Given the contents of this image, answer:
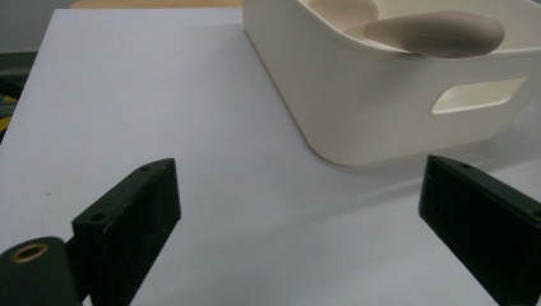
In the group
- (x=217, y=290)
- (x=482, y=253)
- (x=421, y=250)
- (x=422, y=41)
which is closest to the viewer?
(x=482, y=253)

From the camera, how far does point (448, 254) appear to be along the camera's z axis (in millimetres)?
166

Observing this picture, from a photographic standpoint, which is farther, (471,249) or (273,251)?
(273,251)

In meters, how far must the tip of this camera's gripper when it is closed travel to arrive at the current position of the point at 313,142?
0.095

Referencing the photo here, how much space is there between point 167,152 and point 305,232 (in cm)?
11.1

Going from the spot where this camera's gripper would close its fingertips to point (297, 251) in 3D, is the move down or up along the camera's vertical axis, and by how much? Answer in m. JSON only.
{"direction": "down", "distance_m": 0.049}

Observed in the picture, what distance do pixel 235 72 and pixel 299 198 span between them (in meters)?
0.155

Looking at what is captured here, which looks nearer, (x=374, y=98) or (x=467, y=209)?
(x=467, y=209)

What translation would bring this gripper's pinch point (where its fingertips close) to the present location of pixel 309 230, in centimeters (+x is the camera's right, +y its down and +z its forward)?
(1.4, 3.9, 5.5)

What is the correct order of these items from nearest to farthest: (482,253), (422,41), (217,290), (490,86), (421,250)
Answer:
1. (482,253)
2. (422,41)
3. (217,290)
4. (421,250)
5. (490,86)

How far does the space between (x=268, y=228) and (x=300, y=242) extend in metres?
0.020

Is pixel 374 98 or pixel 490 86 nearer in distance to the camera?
pixel 374 98

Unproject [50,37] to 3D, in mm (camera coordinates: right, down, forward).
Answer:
(-230, -121, 286)

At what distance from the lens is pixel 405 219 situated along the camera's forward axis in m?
0.180

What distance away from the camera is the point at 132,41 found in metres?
0.299

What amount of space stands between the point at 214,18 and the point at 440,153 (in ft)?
1.001

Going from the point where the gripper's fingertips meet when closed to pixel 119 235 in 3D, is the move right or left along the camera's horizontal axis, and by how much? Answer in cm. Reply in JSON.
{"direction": "left", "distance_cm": 4.5}

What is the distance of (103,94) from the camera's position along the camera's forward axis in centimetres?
23.4

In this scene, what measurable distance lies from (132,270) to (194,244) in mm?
89

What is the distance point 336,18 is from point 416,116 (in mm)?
217

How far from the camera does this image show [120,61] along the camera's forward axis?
0.884 feet

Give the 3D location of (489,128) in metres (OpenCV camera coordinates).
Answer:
(0.170, -0.019, 0.213)

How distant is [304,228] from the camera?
0.169 metres

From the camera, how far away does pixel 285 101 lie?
0.252 m

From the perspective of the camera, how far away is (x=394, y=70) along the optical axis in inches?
5.36

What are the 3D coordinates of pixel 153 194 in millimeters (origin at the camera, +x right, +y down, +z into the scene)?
(-33, 12, 79)

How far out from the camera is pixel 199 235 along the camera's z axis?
0.523ft
